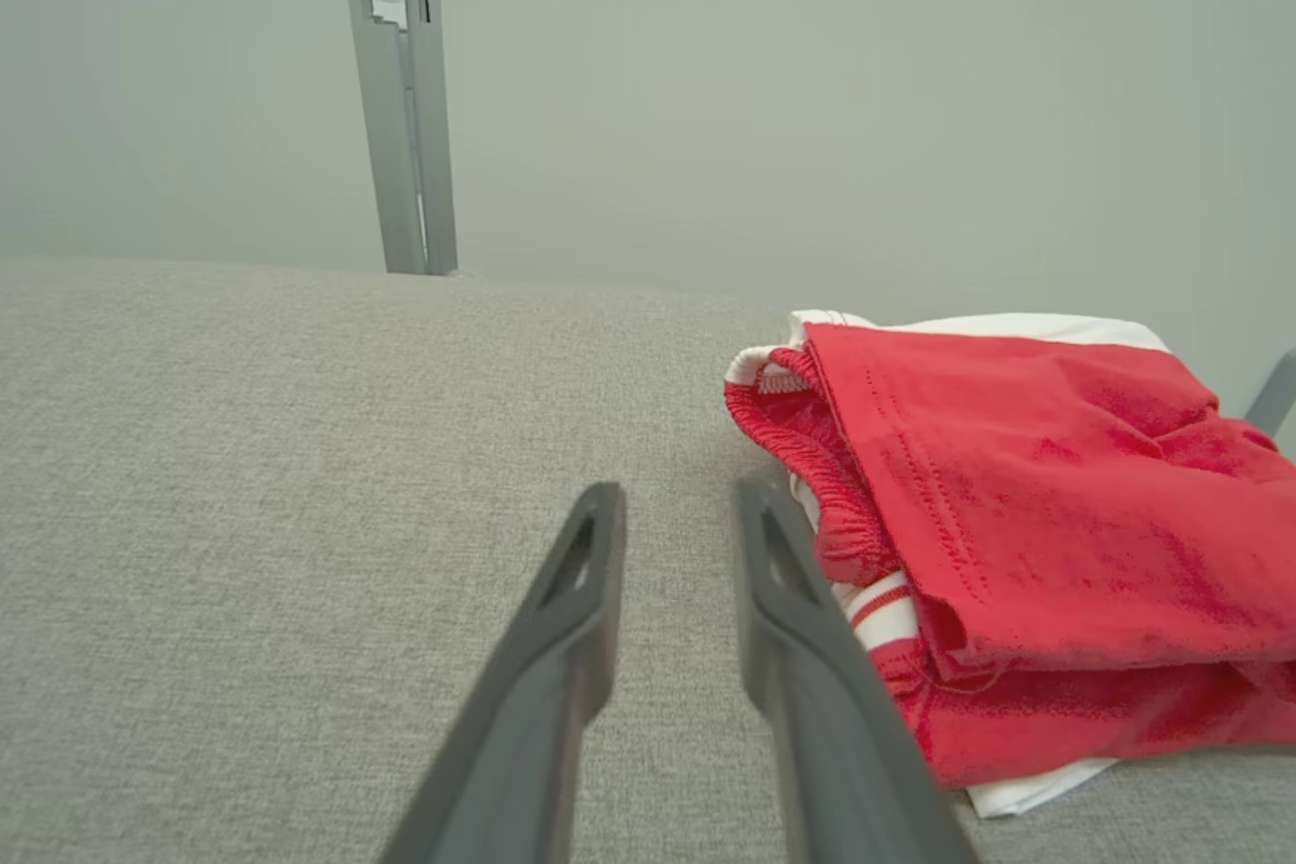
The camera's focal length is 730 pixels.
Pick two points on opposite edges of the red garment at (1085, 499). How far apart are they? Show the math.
Real size: about 12.6 cm
Endpoints: (1072, 345), (1107, 754)
Size in the image = sqrt((1107 - 1072)^2 + (754 - 345)^2) = 410 px
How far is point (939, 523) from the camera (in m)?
0.196
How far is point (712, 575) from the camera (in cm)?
24.5
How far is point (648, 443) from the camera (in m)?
0.300
